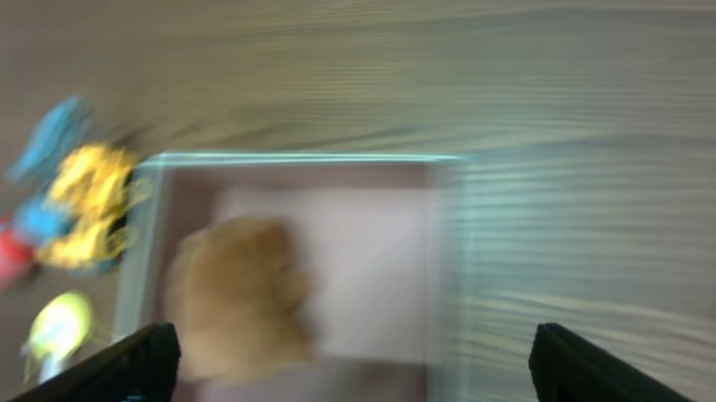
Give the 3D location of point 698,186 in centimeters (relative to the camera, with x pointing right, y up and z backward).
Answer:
(22.7, 0.9, -26.9)

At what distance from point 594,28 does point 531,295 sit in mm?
205

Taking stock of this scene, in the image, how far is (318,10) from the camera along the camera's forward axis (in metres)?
0.351

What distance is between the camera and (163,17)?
15.18 inches

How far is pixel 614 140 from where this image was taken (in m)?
0.284

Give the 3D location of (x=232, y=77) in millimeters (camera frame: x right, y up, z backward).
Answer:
(-114, 112, -357)

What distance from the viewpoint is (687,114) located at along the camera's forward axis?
27.7cm

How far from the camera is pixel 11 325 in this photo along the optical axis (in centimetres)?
35.9

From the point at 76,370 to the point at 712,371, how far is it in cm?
33.4

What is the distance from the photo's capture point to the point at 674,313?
25.9cm

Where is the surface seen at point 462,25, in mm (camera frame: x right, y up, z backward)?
(84, 142, -321)

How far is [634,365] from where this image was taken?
25.9 centimetres

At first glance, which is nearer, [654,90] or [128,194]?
[654,90]

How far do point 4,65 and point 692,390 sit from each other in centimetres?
67.0

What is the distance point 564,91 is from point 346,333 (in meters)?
0.243

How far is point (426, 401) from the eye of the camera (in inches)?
10.97

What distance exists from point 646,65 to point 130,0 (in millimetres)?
467

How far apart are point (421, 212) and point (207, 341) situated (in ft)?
0.561

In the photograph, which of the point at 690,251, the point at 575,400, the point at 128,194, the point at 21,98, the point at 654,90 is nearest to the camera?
the point at 575,400

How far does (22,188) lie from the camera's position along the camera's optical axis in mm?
384

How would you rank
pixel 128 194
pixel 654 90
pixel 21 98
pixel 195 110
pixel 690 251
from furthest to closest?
pixel 21 98 > pixel 195 110 > pixel 128 194 > pixel 654 90 > pixel 690 251

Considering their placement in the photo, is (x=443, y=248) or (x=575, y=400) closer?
(x=575, y=400)

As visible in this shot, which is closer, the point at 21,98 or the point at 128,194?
the point at 128,194
